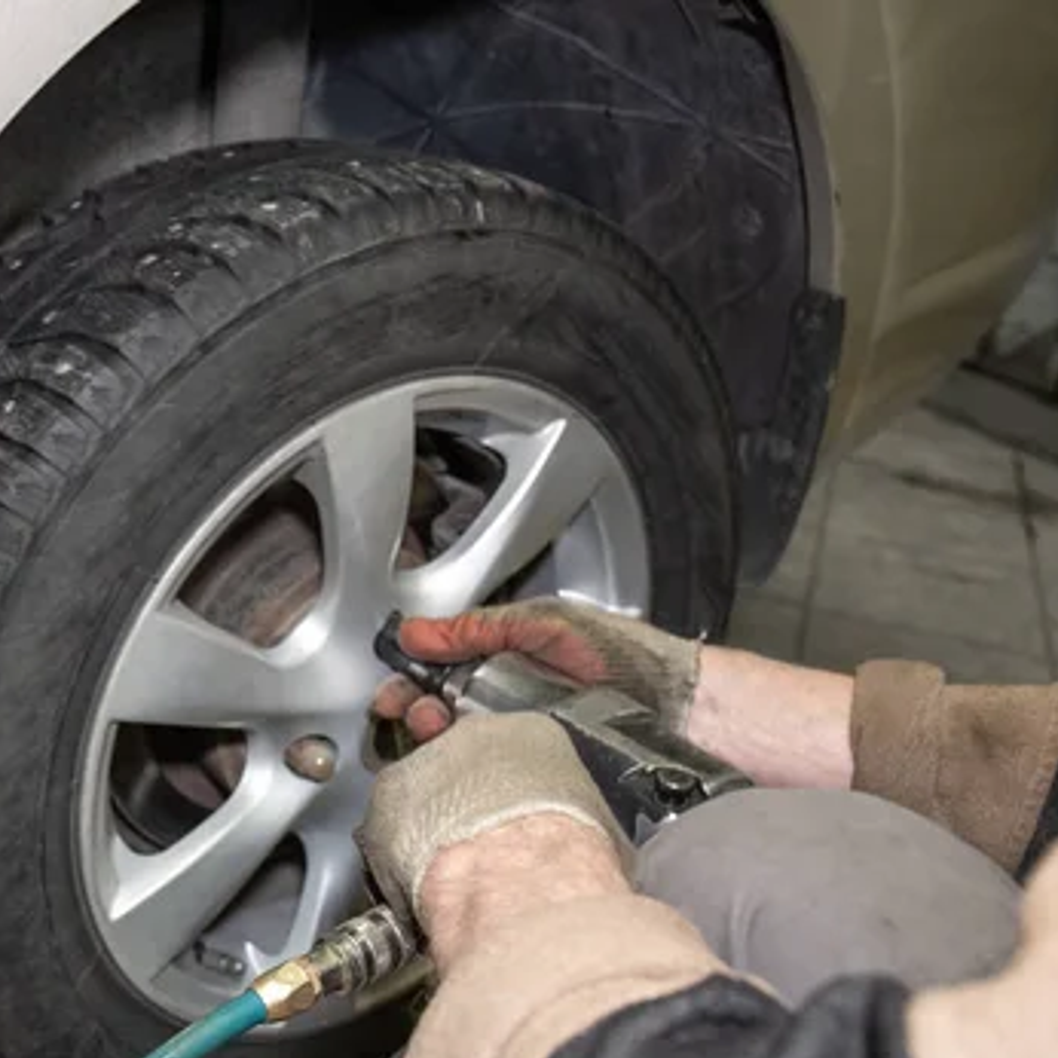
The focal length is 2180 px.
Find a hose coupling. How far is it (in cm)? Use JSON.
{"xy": [337, 964], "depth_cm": 111.6}
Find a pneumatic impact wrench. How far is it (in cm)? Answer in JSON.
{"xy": [591, 726], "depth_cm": 122.3}
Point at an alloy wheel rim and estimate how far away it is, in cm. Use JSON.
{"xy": [328, 674], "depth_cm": 137.8}
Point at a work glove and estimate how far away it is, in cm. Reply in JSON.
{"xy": [551, 649], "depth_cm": 134.9}
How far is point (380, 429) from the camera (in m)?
1.33
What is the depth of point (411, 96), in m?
1.61
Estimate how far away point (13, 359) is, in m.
1.22
